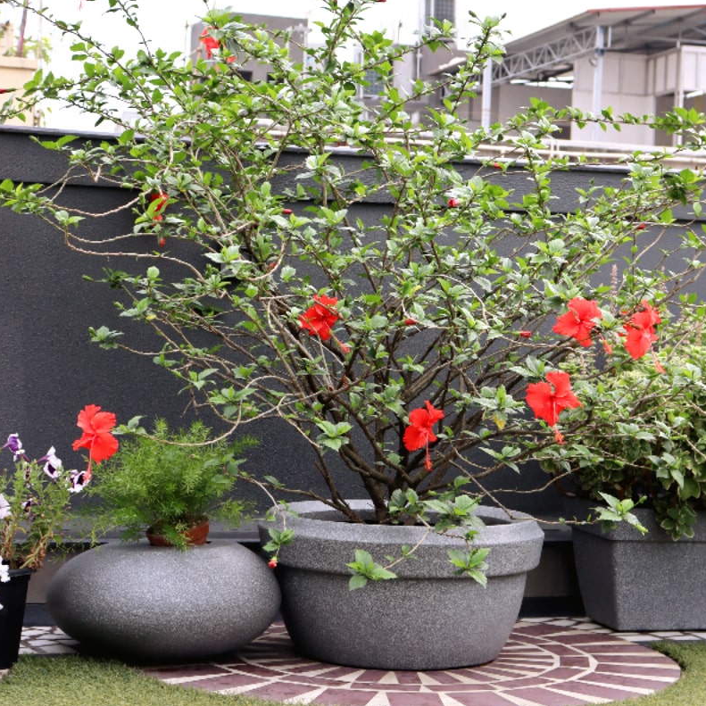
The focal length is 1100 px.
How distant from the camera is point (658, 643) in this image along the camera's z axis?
4379mm

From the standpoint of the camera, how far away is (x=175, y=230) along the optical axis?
4.25 m

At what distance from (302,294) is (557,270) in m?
0.89

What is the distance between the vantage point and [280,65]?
4.12 m

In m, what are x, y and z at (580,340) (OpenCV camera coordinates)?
(0.73, -0.04, 3.51)

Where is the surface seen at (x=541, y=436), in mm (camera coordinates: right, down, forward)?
(737, 328, 4313)

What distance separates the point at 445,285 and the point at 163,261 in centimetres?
181

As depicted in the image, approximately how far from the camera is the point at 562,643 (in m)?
4.37

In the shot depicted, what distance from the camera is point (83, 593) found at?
376 cm

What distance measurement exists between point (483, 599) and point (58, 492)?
5.04 feet

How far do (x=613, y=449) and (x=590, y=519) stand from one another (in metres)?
0.36

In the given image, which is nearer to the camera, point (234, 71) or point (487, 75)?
point (234, 71)

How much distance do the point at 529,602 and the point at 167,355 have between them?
1953 millimetres

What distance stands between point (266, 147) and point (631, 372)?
183 centimetres

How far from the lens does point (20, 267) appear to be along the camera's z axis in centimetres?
479

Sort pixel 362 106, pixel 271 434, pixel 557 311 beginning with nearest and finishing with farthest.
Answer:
pixel 557 311 → pixel 362 106 → pixel 271 434

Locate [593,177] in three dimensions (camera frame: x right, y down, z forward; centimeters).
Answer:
(120, -87, 547)

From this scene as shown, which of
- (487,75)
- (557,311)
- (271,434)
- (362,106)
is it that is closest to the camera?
(557,311)

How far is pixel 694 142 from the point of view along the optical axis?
4061mm

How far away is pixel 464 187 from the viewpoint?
367 cm

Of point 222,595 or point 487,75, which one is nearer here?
point 222,595

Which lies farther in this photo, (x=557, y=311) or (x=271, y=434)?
(x=271, y=434)

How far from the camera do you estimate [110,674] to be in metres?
3.65
